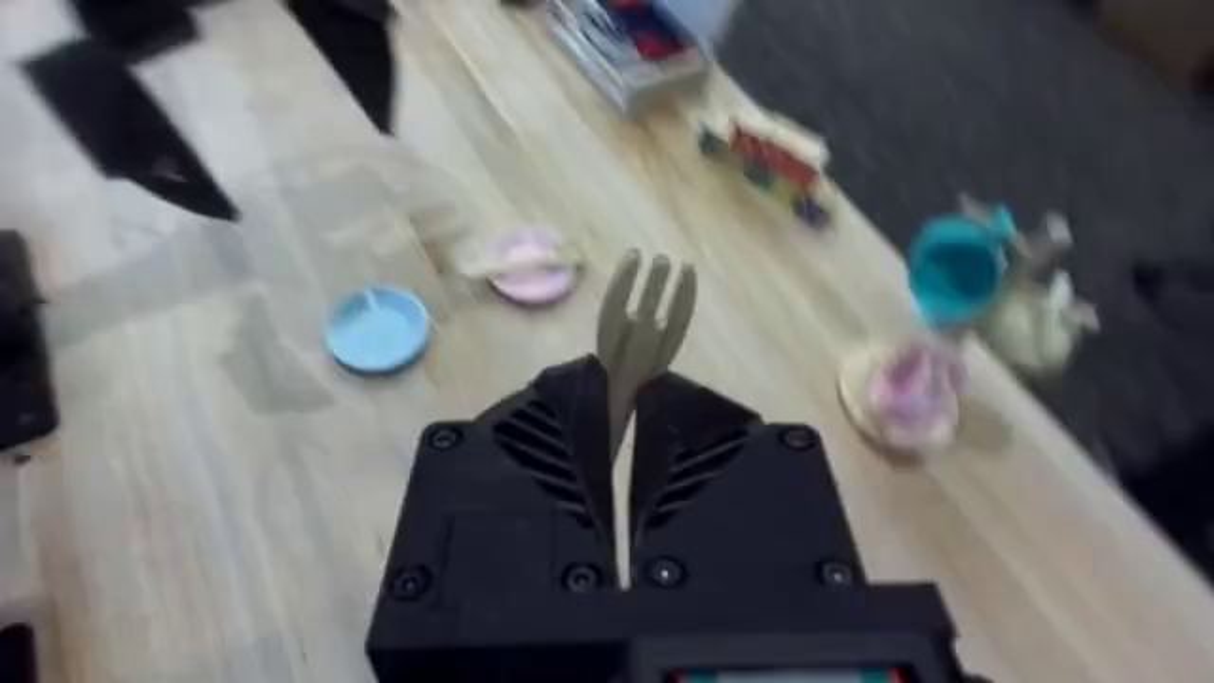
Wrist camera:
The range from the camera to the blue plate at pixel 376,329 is 21.7 in.
